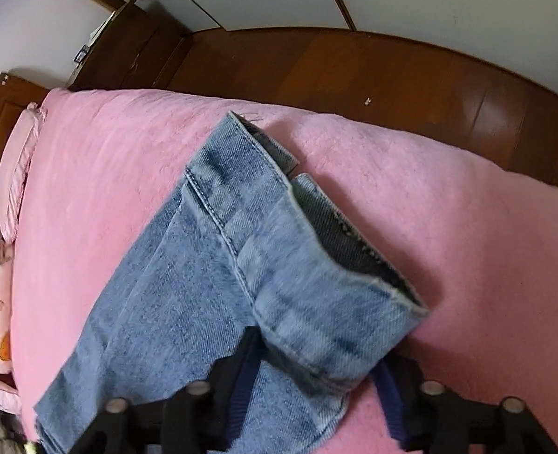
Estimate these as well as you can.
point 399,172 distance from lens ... 11.8 cm
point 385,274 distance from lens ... 10.2 cm
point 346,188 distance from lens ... 12.5 cm
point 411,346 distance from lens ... 9.3 cm
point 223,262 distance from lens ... 13.8 cm
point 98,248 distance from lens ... 23.0 cm
